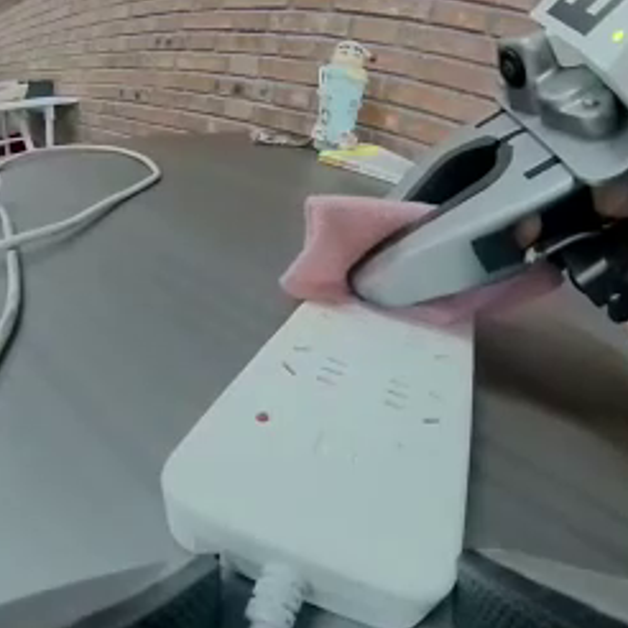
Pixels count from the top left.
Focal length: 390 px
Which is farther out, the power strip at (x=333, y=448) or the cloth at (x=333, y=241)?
cloth
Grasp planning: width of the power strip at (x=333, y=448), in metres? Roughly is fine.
0.08
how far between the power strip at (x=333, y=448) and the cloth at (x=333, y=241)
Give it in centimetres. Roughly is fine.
9
